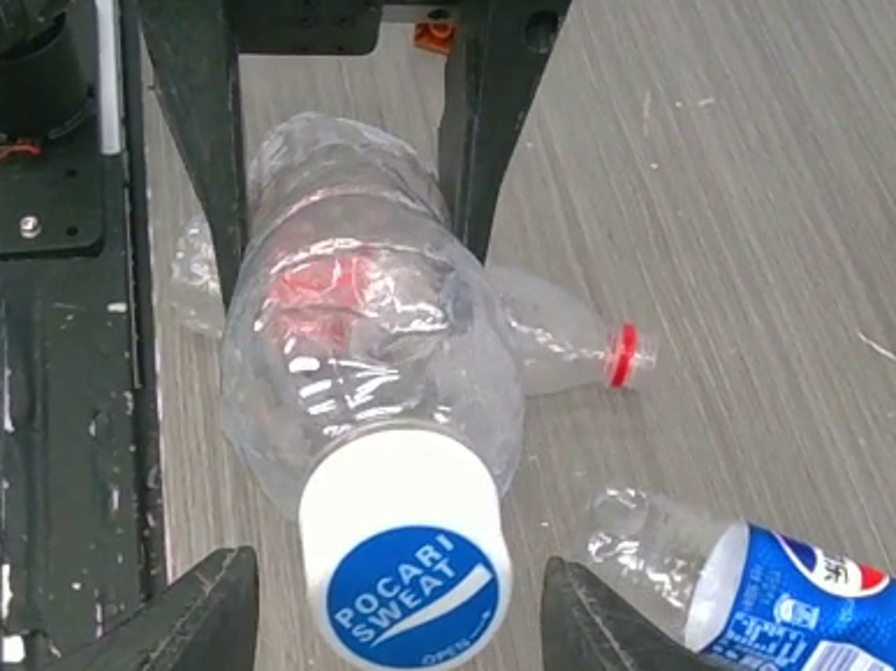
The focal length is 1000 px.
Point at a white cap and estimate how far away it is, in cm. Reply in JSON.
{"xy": [404, 547], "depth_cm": 13.5}
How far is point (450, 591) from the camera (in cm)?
14.0
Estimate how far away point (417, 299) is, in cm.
18.1
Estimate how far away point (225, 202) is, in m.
0.234
